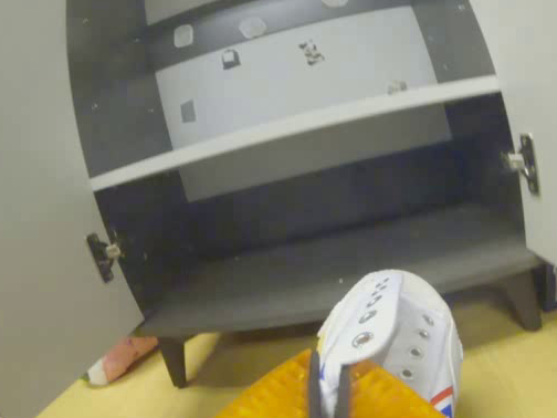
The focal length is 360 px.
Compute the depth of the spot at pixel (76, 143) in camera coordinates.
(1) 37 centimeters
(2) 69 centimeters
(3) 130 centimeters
(1)

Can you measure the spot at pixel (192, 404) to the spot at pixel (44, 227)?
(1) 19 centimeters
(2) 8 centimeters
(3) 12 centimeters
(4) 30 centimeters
(4)

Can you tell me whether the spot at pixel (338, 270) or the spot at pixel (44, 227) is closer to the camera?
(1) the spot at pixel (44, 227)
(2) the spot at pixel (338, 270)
(1)

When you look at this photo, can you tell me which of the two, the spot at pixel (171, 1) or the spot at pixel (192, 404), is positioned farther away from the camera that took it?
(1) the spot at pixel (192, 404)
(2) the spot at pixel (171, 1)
(2)

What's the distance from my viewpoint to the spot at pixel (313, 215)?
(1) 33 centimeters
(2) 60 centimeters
(2)

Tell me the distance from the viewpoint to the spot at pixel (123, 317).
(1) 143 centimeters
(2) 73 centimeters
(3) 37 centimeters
(3)

